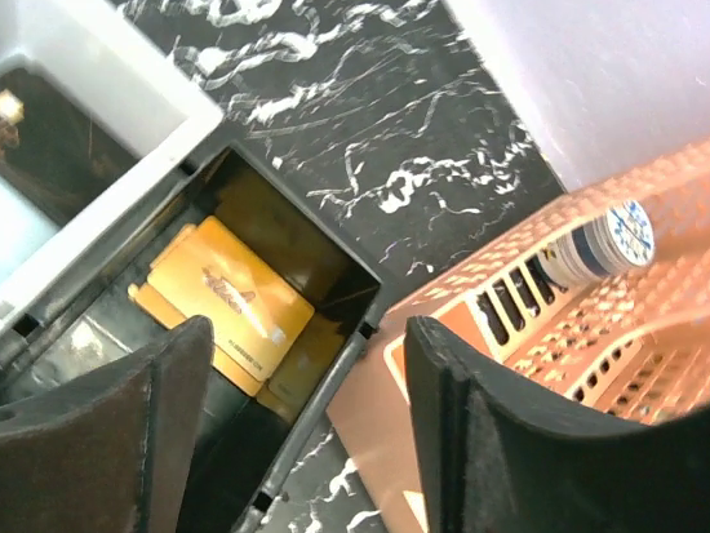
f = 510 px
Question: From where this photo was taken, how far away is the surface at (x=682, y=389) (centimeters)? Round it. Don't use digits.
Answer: Thirty-nine centimetres.

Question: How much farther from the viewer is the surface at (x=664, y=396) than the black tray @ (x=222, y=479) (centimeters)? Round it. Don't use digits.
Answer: Sixteen centimetres.

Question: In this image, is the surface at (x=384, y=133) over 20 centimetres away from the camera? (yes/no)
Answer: Yes.

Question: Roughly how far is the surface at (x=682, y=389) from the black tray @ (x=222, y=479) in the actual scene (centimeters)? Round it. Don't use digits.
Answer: Thirty-five centimetres.

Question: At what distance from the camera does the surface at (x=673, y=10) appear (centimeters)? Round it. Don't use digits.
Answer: Thirty-nine centimetres.

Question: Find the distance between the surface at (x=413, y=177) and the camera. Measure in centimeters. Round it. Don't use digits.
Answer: Thirty-nine centimetres.

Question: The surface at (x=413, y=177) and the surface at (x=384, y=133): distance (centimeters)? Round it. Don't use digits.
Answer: Four centimetres.

